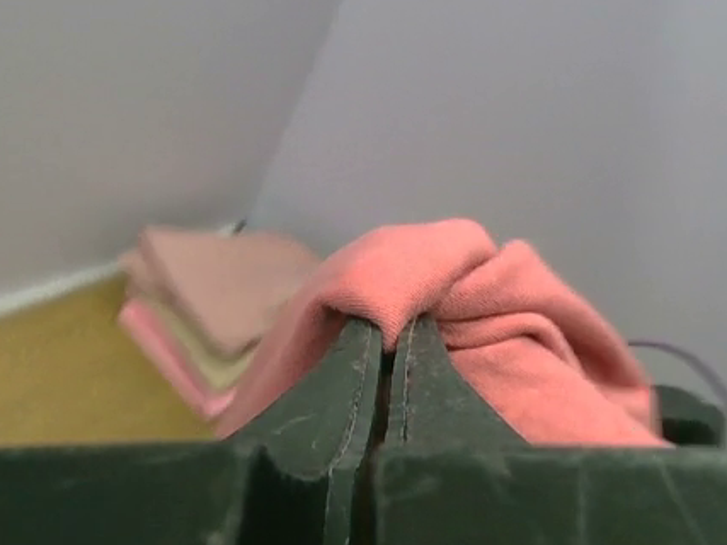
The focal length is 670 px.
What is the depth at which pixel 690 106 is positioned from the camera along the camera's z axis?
0.743 meters

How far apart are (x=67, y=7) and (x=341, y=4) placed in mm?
409

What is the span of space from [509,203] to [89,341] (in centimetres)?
54.0

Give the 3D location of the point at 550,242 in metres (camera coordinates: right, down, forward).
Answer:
(0.251, -0.040, 0.875)

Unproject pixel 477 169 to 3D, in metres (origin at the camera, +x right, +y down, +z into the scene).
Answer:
(0.154, -0.139, 0.885)

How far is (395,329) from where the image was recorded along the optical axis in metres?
0.114

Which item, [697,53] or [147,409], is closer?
[147,409]

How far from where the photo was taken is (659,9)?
72.2 centimetres

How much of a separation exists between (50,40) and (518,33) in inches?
20.32

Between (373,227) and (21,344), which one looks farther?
(373,227)

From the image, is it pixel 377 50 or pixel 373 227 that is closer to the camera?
pixel 377 50

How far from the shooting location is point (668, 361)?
0.906 metres

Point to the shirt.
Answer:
[469, 288]

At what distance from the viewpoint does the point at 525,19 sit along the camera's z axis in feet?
2.593

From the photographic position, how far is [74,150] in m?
0.710

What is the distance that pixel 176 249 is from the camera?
32.55 inches

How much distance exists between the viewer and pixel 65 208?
764mm

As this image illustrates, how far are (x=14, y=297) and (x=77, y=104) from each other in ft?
0.816
